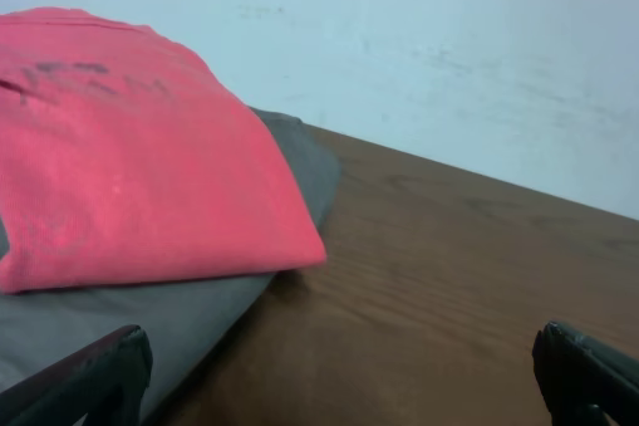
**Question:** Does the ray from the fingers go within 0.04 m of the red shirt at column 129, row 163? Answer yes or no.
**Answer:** no

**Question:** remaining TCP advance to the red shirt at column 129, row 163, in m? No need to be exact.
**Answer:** It's 0.12 m.

